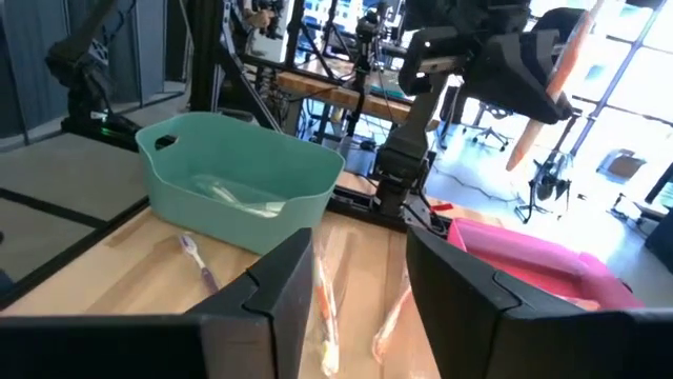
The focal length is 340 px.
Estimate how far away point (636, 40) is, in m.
3.418
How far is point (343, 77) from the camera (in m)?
1.678
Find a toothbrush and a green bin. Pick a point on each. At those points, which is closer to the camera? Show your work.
Toothbrush: at (187, 243), depth ≈ 45.0 cm
Green bin: at (277, 172), depth ≈ 59.4 cm
Compare the depths: 45.0 < 59.4
Closer: toothbrush
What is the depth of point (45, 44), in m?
2.124
